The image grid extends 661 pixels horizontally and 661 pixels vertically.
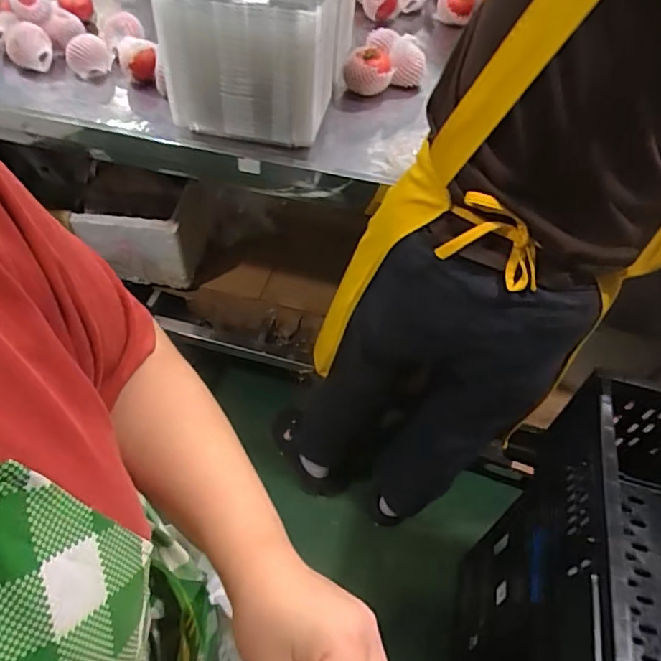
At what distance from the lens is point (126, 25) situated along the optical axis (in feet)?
4.245

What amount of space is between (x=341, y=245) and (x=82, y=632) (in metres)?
1.503

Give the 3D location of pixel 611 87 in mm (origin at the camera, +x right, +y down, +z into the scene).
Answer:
(283, -246, 556)

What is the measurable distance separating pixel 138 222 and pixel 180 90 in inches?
19.42

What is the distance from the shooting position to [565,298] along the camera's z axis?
27.84 inches

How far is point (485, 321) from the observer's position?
0.732 metres

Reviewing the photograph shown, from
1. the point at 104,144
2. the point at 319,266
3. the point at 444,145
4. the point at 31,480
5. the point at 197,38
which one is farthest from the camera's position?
the point at 319,266

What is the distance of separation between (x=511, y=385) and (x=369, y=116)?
66.1 centimetres

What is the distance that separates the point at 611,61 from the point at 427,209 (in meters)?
0.249

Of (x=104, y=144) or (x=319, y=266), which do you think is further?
(x=319, y=266)

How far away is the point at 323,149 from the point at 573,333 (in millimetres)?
568

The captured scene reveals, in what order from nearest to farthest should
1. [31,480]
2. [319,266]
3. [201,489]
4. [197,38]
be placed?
1. [31,480]
2. [201,489]
3. [197,38]
4. [319,266]

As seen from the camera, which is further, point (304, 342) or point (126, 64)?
point (304, 342)

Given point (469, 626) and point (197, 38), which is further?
point (469, 626)

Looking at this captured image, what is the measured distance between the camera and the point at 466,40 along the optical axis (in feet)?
2.134

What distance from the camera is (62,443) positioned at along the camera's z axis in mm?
234

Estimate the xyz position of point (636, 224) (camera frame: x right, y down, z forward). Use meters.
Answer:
(0.352, -0.122, 0.638)

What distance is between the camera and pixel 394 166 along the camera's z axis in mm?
946

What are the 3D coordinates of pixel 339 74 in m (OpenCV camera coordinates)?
(0.020, -0.586, 1.219)

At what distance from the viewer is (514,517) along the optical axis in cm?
104.7

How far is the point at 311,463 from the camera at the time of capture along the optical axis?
138.0 cm

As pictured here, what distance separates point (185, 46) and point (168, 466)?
0.842 metres

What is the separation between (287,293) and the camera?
1582 millimetres
